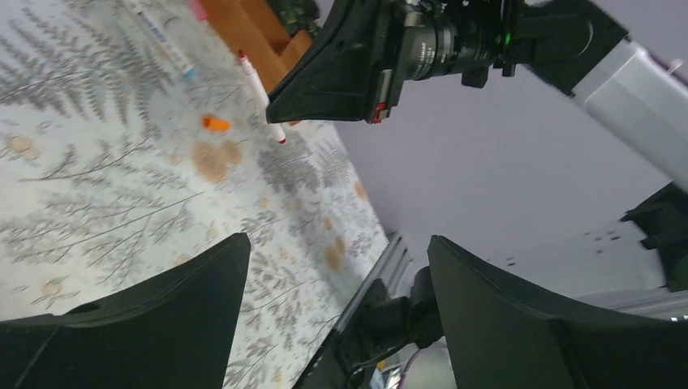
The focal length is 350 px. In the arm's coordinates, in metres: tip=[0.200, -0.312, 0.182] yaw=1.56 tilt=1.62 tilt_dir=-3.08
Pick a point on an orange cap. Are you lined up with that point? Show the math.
Orange cap: at (216, 125)
Spot straight below the gripper: (106, 334)
Gap right in the image ~ 0.004 m
Gap up in the image ~ 0.229 m
Image right, in the arm's axes = (cos(yaw), sin(yaw)) = (cos(1.56), sin(1.56)) = (0.011, 1.000)
Image up, in the arm's axes = (-sin(yaw), cos(yaw)) = (-1.000, 0.011)
Move = gap right * image right + gap up * image up = 0.004 * (0.011, 1.000) + 0.229 * (-1.000, 0.011) = (-0.229, 0.007) m
New position = tip + move = (0.200, -0.312) + (-0.229, 0.007) = (-0.029, -0.305) m
Length of the move = sqrt((-0.229)**2 + 0.007**2) = 0.229 m
Lined up (within 0.02 m)? 0.229 >= 0.02, so no
